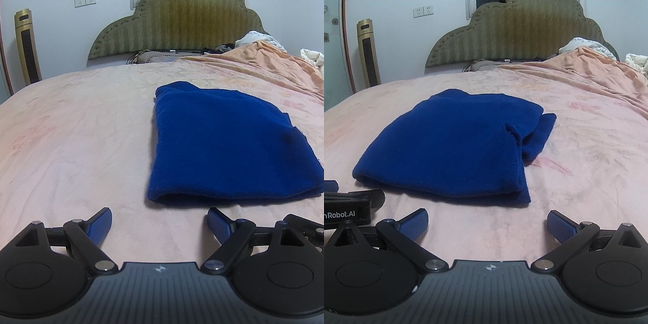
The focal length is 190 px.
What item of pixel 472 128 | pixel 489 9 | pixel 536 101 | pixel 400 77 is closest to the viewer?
pixel 472 128

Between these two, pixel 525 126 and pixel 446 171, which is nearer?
pixel 446 171

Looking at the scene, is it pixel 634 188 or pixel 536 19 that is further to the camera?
pixel 536 19

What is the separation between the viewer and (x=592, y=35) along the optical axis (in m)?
1.364

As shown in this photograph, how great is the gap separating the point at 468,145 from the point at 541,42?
1.686m

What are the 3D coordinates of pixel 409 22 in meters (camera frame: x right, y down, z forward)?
(-0.648, -1.178, 1.136)

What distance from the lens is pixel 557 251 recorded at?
63mm

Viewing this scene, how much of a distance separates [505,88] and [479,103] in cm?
23.5

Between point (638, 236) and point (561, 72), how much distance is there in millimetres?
662

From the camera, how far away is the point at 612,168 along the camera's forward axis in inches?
7.73

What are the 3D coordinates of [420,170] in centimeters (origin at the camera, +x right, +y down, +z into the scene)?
(-6.8, 0.8, 18.3)

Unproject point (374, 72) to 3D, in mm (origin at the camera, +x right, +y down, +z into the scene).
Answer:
(-860, -694, 1119)

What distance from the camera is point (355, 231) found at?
0.068 metres

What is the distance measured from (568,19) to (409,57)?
1.514 metres

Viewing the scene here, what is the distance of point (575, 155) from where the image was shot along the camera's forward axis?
0.223m

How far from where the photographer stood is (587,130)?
276 mm

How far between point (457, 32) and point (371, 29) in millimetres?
708

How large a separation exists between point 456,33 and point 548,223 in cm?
160.6

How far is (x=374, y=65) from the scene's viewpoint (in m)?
1.096

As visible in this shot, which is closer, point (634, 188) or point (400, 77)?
point (634, 188)

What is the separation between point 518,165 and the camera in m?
0.167

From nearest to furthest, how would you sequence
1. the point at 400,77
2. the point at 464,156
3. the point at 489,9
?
1. the point at 464,156
2. the point at 489,9
3. the point at 400,77

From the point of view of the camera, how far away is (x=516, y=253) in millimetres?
129
